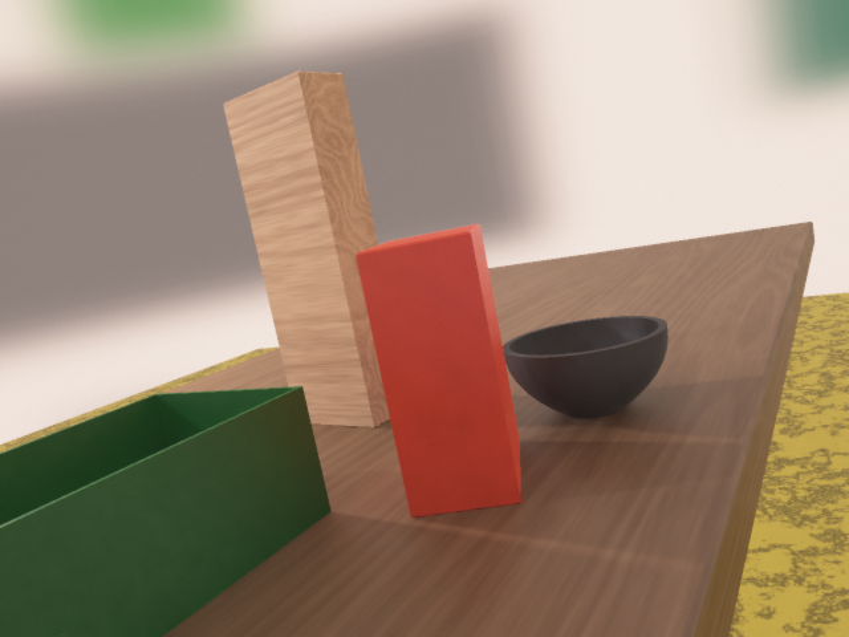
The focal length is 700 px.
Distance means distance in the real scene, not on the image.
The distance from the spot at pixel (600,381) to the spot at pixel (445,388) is 9.0 centimetres.
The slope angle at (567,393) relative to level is 58°.
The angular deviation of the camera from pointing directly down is 82°.
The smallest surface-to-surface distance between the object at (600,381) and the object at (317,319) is 7.5 centimetres.
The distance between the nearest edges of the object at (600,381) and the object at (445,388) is 0.9 centimetres.
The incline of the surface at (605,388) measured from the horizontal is 59°.
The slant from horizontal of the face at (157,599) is 90°.
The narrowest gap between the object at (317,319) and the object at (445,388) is 6.8 centimetres.
